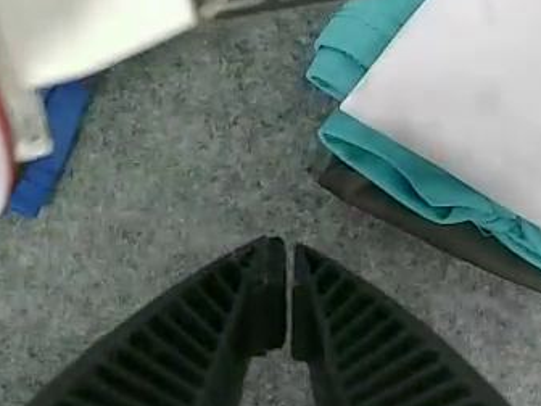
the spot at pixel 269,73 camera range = 268 mm.
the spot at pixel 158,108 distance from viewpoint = 266 mm.
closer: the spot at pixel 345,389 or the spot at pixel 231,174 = The spot at pixel 345,389.
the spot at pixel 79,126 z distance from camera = 265 mm.
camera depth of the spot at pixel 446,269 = 283 mm.
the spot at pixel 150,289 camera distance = 273 mm.
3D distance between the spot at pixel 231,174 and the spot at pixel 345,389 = 178 mm.
